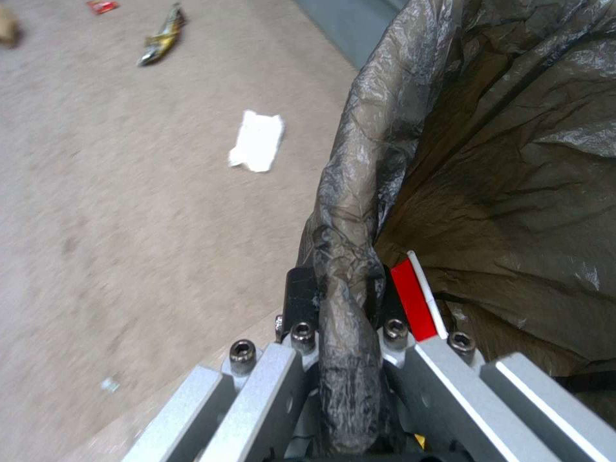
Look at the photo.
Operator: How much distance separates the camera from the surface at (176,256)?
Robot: ~55.5 cm
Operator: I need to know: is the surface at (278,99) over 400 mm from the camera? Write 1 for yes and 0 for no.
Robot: 1
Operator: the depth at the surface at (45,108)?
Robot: ~74.2 cm
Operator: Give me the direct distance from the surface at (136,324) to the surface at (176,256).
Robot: ~10.6 cm
